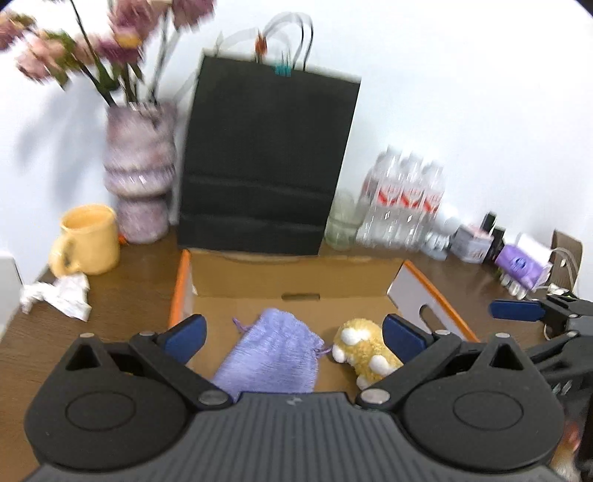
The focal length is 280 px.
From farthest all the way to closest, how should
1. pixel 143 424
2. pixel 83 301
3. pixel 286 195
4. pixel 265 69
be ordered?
1. pixel 286 195
2. pixel 265 69
3. pixel 83 301
4. pixel 143 424

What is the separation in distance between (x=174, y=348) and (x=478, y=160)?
80.1 cm

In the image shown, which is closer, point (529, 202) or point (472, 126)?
point (472, 126)

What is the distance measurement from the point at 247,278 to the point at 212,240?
0.133m

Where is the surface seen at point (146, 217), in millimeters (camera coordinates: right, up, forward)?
(-256, 54, 428)

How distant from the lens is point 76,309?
26.4 centimetres

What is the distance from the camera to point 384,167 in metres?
0.546

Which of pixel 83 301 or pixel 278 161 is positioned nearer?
pixel 83 301

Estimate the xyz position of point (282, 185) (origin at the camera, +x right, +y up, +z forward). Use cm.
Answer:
(-2.0, 10.2, 44.2)

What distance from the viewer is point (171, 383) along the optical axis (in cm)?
6.2

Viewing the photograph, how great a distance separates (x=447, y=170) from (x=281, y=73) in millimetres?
483

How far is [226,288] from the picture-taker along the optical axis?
36.6 centimetres

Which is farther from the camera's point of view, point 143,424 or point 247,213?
point 247,213

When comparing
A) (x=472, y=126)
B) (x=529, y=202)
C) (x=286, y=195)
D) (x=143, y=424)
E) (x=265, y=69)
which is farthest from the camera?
(x=529, y=202)

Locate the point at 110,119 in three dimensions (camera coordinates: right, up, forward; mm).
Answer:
(-285, 199, 325)

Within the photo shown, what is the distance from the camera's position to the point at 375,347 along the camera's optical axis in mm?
268

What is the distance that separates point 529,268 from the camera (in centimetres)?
51.0

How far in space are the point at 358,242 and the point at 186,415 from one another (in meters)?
0.601

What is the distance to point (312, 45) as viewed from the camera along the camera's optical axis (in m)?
0.423

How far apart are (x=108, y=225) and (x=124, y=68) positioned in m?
0.233

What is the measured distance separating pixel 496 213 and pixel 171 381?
95.6 cm

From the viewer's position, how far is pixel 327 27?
405 millimetres

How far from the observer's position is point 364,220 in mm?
586
